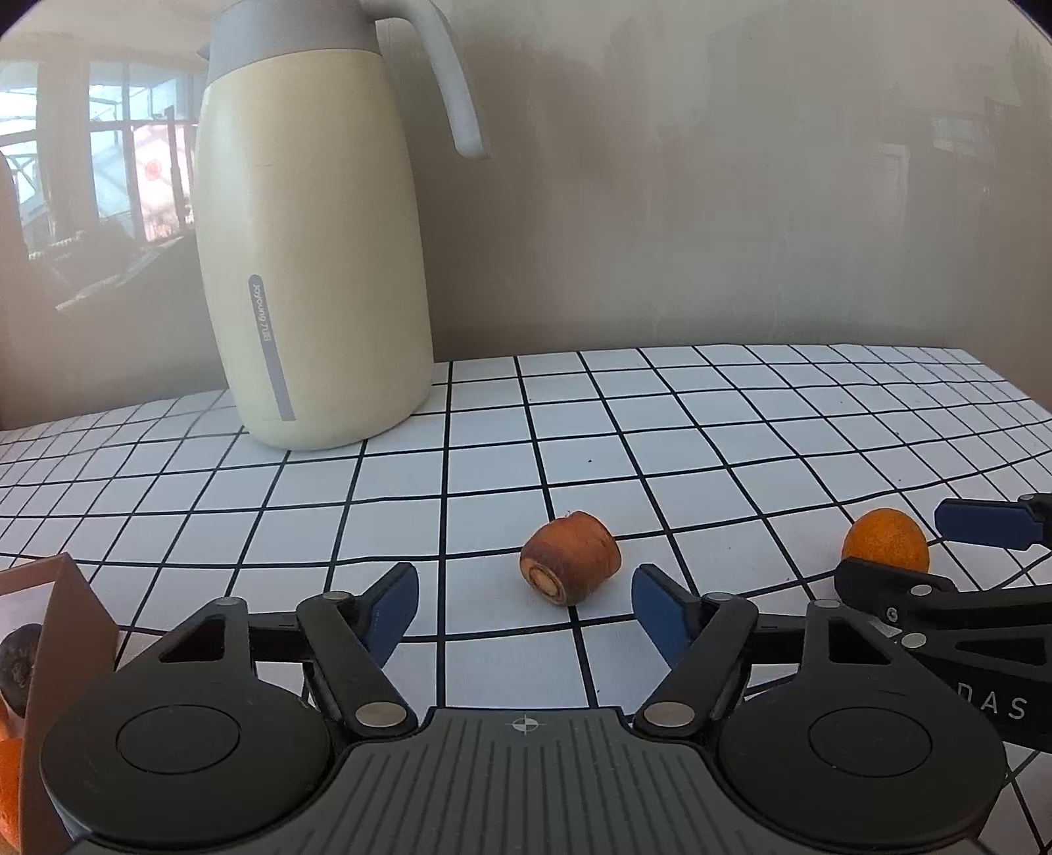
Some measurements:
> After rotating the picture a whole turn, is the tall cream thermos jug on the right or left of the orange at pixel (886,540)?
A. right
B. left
B
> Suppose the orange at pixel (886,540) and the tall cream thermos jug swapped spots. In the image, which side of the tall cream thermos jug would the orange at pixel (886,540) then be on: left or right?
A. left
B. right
A
